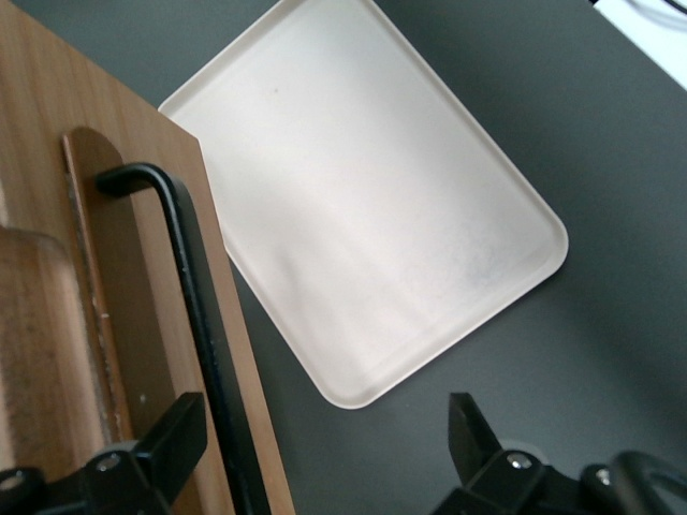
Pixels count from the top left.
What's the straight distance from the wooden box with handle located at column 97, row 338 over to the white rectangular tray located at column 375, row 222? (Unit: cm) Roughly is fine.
29 centimetres.
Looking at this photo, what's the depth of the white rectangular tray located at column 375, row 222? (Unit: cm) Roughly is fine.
41 centimetres.
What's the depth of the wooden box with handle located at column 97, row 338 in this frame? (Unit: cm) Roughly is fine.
15 centimetres.
